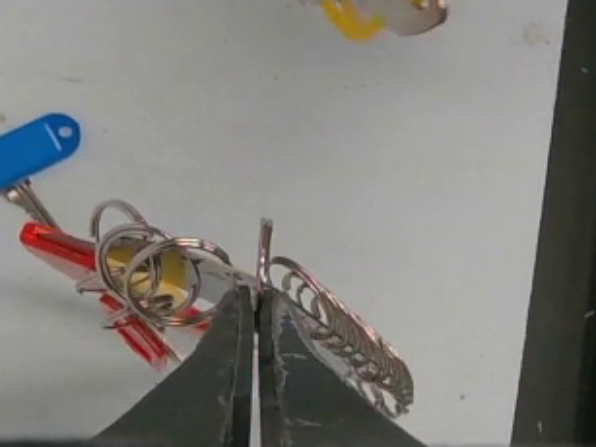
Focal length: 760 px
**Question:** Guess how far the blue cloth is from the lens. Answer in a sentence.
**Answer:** I'd need a view that shows the blue cloth, and this one doesn't.

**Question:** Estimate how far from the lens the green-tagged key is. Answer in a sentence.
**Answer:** I don't see any green-tagged key in this image.

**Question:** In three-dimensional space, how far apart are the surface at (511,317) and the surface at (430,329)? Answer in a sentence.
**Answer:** The Euclidean distance from the surface at (511,317) to the surface at (430,329) measures 0.037 metres.

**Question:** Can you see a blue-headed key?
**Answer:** yes

